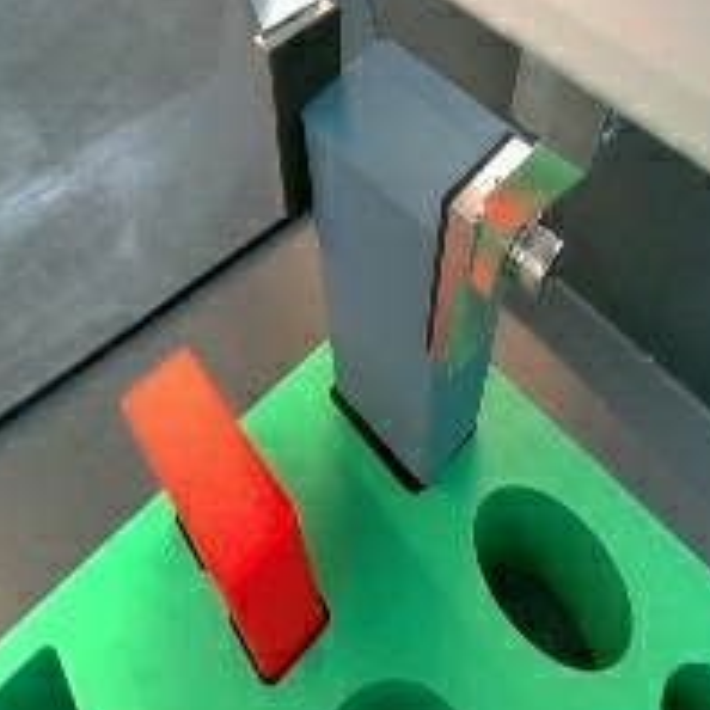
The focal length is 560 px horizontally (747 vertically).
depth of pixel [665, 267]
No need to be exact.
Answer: 26 centimeters
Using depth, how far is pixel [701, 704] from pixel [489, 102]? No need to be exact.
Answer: 25 centimeters
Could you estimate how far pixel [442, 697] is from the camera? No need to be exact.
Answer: 17 centimeters
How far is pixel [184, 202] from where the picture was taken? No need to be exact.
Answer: 34 centimeters
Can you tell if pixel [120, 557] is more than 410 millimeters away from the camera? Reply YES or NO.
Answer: NO
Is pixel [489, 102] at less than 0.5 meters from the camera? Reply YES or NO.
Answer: YES
